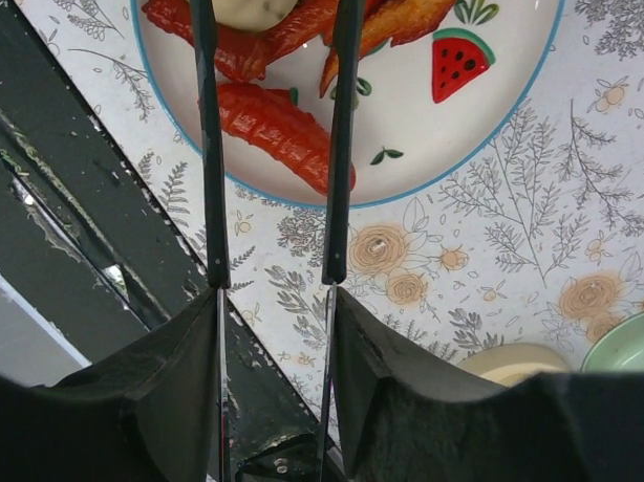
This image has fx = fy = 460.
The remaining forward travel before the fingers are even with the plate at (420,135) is 12.8 cm.
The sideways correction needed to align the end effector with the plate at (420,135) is 8.2 cm right.
